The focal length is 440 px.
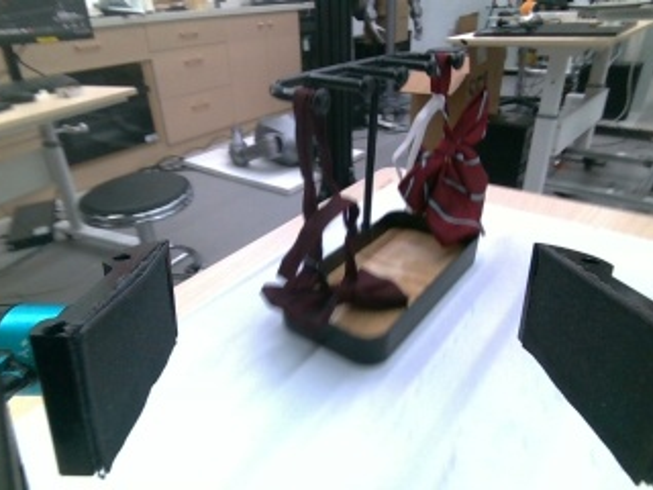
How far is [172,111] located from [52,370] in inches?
113.76

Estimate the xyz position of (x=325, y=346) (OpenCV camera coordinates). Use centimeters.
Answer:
(-0.1, 7.8, 34.1)

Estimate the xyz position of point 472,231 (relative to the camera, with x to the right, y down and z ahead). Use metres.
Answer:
(0.138, -0.013, 0.429)

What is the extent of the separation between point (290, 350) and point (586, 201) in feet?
6.610

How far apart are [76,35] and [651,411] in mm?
1924

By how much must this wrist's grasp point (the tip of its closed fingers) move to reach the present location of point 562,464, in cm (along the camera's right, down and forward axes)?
(13.0, 11.7, 14.3)

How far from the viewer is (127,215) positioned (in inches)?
44.15

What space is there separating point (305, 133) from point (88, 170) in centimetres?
250.6

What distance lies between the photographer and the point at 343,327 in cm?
31.6

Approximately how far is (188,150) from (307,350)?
274.6 centimetres

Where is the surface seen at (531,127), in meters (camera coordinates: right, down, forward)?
(0.895, -0.514, 1.981)

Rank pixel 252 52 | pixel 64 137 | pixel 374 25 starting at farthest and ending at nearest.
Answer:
pixel 374 25, pixel 252 52, pixel 64 137

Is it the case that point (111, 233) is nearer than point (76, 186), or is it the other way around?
point (111, 233)

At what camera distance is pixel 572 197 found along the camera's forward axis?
2.085m

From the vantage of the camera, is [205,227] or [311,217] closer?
[311,217]

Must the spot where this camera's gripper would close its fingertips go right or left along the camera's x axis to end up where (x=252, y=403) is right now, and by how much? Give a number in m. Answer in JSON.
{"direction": "left", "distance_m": 0.055}

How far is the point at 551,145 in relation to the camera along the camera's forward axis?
183.2 centimetres

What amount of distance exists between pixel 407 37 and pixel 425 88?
2.034 meters

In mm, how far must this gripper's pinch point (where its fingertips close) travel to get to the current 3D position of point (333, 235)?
391

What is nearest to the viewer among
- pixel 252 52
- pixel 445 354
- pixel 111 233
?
pixel 445 354

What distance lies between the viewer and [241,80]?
3.004 meters

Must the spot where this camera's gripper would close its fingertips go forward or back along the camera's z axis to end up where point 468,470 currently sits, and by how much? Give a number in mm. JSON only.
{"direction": "forward", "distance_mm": 140}

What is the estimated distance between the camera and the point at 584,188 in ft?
6.541

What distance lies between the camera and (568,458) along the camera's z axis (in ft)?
0.853

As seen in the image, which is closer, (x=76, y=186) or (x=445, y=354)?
(x=445, y=354)

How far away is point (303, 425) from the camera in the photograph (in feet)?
0.927

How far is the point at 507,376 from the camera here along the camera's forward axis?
0.314m
